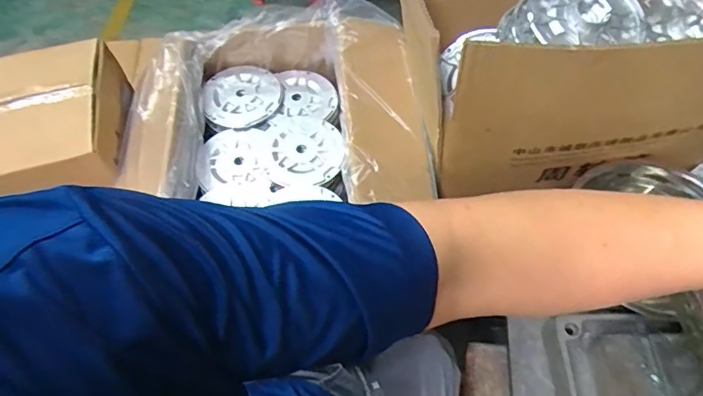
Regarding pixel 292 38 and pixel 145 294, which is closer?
pixel 145 294

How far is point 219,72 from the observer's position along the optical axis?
0.884 meters

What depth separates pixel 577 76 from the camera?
56.9cm

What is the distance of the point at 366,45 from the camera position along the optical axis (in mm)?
797

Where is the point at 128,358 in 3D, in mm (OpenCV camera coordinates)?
(-89, 64, 205)

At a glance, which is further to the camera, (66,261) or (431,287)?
(431,287)

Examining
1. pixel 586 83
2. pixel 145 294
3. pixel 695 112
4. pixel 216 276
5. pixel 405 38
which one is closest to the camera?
pixel 145 294

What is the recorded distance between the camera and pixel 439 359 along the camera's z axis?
2.328 feet

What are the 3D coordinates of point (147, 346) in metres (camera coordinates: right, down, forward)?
(-0.084, 0.061, 0.211)

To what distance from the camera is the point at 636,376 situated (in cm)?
59.0

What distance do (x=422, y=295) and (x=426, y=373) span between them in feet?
1.357

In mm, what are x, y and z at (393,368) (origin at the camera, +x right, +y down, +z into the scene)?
(53, 216, 651)

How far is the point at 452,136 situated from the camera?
672 millimetres

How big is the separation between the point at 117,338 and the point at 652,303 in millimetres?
651

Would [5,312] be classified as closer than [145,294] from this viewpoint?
Yes

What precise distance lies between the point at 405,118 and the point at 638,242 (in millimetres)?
573

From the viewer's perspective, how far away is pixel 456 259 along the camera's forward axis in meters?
0.319

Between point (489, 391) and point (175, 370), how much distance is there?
837 millimetres

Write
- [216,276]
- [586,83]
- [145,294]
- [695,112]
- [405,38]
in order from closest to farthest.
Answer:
1. [145,294]
2. [216,276]
3. [586,83]
4. [695,112]
5. [405,38]

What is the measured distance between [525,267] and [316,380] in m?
0.368

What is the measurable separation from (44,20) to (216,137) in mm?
1693

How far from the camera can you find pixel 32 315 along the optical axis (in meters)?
0.190

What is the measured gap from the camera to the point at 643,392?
576mm
